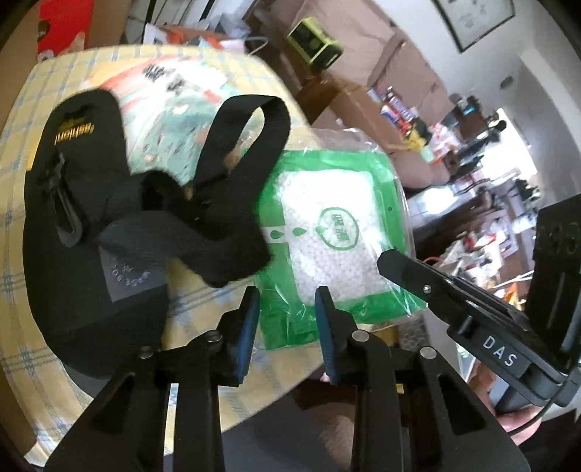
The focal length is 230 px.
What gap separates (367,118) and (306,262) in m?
0.726

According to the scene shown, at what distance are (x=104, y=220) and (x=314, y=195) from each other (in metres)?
0.134

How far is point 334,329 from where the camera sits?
3.32 inches

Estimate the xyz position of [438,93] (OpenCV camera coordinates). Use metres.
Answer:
(1.186, -1.132, 1.265)

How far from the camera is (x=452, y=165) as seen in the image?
175.1cm

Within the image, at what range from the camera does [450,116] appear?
189.4 cm

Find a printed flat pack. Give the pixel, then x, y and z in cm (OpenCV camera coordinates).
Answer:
(171, 93), at (-11.1, -13.4, 16.1)

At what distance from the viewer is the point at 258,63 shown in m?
0.273

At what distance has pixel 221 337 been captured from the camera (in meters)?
0.076

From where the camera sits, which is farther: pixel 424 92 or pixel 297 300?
pixel 424 92

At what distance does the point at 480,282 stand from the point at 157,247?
1152mm

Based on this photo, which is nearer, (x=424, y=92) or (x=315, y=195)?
(x=315, y=195)

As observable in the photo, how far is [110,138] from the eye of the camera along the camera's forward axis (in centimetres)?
11.5

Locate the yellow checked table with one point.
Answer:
[27,107]

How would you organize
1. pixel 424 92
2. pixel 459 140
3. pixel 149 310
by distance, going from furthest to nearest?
pixel 459 140, pixel 424 92, pixel 149 310

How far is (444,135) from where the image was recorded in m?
1.118

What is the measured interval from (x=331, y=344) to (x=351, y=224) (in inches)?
3.60

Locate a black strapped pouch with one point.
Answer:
[104, 226]

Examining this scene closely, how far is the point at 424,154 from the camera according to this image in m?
1.235

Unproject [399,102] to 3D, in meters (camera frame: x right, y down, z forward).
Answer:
(0.509, -0.618, 0.837)
